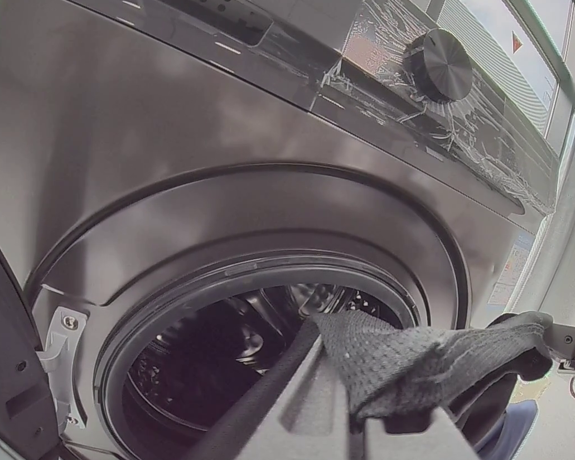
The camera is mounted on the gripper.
farther from camera: the spot at (561, 219) or the spot at (302, 141)?
spot at (561, 219)
Who's closer to the camera, the spot at (239, 224) or the spot at (300, 119)?
spot at (300, 119)
Less than 50 centimeters between the lens and the spot at (234, 246)? Reply YES or NO.
YES
Which one is closer to the lens, the spot at (414, 131) or the spot at (206, 141), in this image?
spot at (206, 141)
What distance separates the spot at (414, 131) from the spot at (206, 141)? Use cm. Round it.
14
